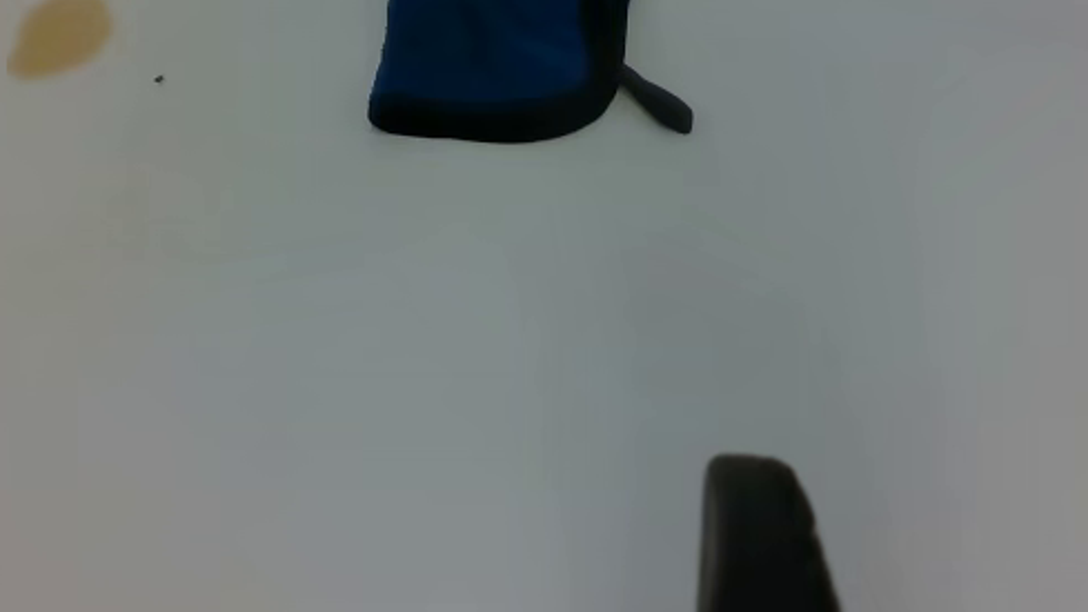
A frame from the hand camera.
the stain seen at (67, 30) depth from viewpoint: 24.2 inches
width across the stain seen at (67, 30): 1.9 inches
the blue rag seen at (508, 12) z-depth: 23.3 inches
